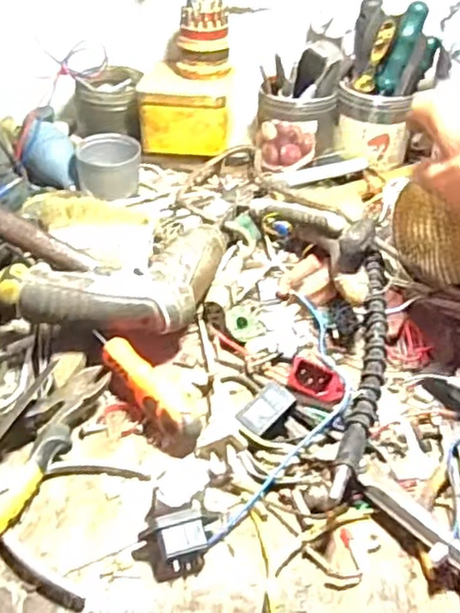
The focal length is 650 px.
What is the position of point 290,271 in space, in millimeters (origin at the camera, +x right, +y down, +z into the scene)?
(53, -31, 571)

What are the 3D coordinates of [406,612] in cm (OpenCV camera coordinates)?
(9.2, 16.0, 36.2)

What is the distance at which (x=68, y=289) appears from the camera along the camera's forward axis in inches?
18.13

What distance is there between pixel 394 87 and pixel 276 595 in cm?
49.4

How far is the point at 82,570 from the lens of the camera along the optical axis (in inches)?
14.62

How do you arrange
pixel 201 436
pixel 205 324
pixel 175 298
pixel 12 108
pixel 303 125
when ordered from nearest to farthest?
pixel 201 436
pixel 175 298
pixel 205 324
pixel 303 125
pixel 12 108

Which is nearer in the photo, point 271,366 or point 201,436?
point 201,436

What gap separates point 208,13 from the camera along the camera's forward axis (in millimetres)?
653

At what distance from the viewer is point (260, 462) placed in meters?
0.429

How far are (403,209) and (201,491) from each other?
0.303m

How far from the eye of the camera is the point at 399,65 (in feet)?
2.107

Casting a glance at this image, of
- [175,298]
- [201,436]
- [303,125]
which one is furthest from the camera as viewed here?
[303,125]

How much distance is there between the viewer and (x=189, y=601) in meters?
0.361

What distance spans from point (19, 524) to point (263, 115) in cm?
47.7

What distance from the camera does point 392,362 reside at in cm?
50.3

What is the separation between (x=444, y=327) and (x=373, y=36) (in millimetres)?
296

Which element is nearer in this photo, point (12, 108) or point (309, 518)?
point (309, 518)

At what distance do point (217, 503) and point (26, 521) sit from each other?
0.378 feet

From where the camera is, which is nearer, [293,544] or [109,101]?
[293,544]

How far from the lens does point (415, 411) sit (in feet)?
1.517

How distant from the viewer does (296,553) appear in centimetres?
38.1

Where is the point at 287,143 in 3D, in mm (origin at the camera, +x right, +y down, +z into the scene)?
(61, -173, 683)

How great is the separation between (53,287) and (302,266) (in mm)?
223
